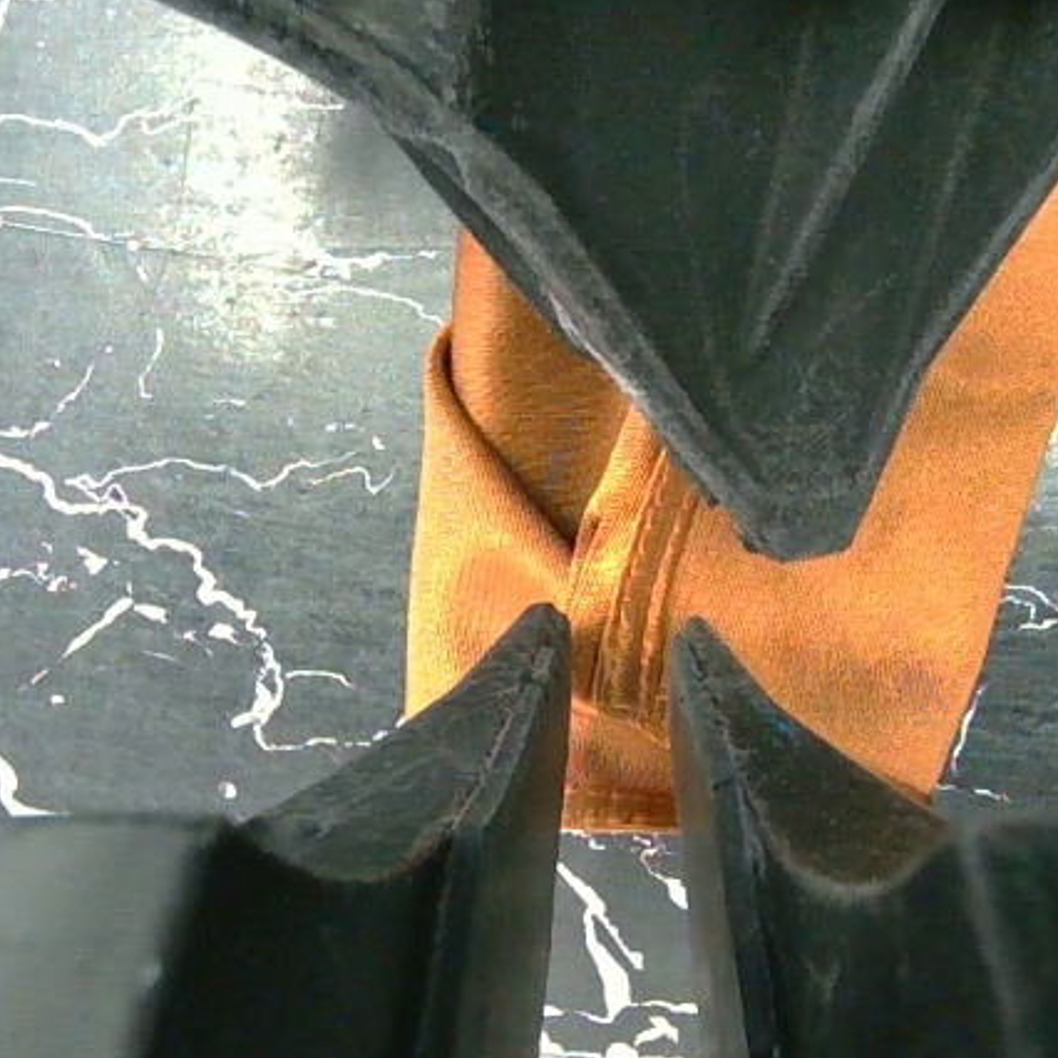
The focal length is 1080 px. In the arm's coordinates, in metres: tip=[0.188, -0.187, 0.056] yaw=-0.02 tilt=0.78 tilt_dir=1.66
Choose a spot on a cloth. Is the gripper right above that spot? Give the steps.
Cloth: at (567, 522)
Spot straight below the gripper: (620, 617)
Gap right in the image ~ -0.010 m
Gap up in the image ~ 0.012 m
Image right, in the arm's axes = (cos(yaw), sin(yaw)) = (cos(-0.02), sin(-0.02)) = (1.000, -0.020)
Image up, in the arm's axes = (-sin(yaw), cos(yaw)) = (0.020, 1.000)
Move = gap right * image right + gap up * image up = -0.010 * (1.000, -0.020) + 0.012 * (0.020, 1.000) = (-0.010, 0.012) m
Target = tip + move = (0.188, -0.187) + (-0.010, 0.012) = (0.178, -0.175) m
Length of the move = sqrt((-0.010)**2 + 0.012**2) = 0.016 m
Lined up (within 0.02 m)? 0.016 < 0.02, so yes
